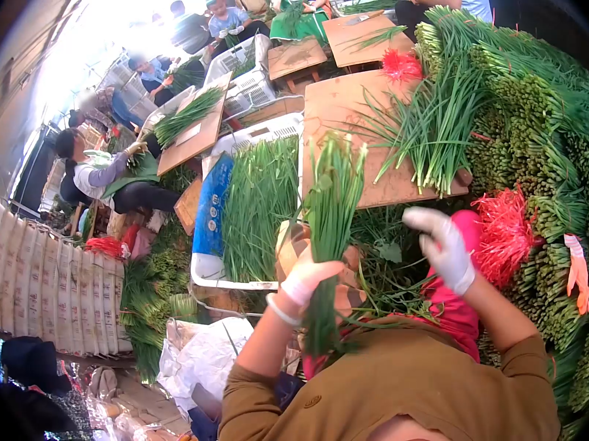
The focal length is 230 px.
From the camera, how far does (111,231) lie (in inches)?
54.24

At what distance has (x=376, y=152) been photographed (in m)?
0.591

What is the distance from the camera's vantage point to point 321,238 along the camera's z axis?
36.3 cm

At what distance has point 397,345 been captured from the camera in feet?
0.977

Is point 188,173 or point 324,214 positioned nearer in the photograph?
point 324,214

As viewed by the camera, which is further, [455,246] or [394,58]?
[394,58]

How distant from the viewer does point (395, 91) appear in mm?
644

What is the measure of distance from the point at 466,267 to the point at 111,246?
1.630 meters

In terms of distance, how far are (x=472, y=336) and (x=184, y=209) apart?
1282 millimetres

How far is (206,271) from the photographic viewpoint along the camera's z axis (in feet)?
2.688

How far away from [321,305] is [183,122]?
1152mm

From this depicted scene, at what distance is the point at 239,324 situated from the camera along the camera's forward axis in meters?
0.672

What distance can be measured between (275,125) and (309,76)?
29.77 inches

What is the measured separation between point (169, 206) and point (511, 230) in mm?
1515

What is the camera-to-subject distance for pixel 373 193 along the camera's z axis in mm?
556

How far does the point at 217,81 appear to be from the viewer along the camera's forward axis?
1.154 meters

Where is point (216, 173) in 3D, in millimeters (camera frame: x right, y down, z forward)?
(-358, -213, 971)

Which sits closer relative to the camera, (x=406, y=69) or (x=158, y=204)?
(x=406, y=69)

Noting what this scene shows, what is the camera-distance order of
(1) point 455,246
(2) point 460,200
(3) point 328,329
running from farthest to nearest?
(2) point 460,200, (3) point 328,329, (1) point 455,246

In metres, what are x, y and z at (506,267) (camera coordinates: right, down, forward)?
(0.430, 0.096, 0.302)

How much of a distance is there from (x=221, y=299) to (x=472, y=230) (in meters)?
1.087

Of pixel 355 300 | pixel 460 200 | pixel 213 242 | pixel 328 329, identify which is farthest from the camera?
pixel 213 242

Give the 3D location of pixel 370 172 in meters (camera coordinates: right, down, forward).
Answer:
(0.202, -0.129, 0.575)
